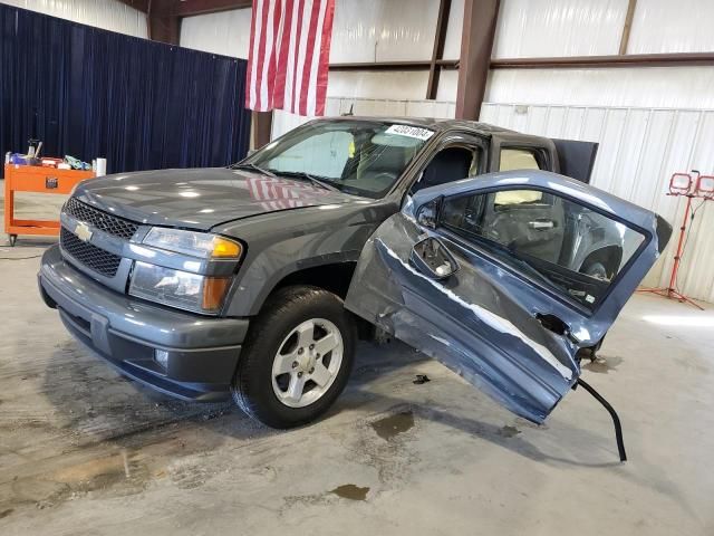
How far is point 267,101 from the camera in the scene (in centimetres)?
1016

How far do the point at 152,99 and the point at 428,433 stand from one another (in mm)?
11359

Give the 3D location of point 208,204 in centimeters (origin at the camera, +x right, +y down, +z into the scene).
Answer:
(-68, -29, 244)

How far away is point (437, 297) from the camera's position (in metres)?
2.46

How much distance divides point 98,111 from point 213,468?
10.9m

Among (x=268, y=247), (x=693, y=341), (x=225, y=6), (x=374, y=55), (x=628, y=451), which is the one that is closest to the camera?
(x=268, y=247)

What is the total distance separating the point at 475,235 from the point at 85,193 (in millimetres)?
1981

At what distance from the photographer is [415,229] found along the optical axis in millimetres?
2633

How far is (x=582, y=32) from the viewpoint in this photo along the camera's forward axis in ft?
26.4

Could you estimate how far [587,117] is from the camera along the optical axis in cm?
780

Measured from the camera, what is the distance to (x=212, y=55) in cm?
1250

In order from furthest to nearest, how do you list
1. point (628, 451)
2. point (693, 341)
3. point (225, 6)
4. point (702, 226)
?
point (225, 6) → point (702, 226) → point (693, 341) → point (628, 451)

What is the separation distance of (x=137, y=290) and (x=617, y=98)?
7608mm

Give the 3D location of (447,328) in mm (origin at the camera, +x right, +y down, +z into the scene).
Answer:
(414, 277, 2443)

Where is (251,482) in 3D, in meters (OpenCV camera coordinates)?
(-0.44, 0.90, 2.25)

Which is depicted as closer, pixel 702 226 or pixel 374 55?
pixel 702 226

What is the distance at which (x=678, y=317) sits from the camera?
5.97m

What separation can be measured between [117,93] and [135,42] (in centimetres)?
113

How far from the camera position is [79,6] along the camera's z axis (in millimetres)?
14570

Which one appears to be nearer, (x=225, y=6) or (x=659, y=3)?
(x=659, y=3)

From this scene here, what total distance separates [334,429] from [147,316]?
1114 mm

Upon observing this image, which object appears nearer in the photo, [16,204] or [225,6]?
[16,204]

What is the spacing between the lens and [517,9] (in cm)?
874
